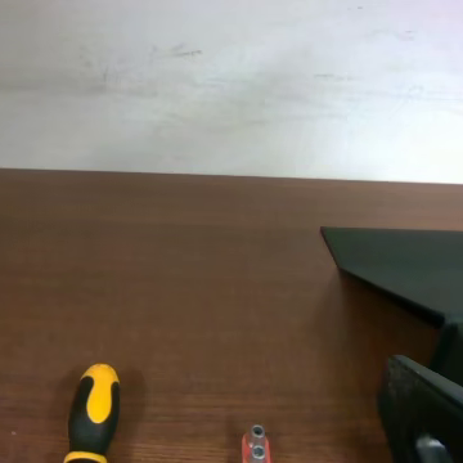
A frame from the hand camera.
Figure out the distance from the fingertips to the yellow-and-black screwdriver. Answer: Around 0.176 meters, I'd say.
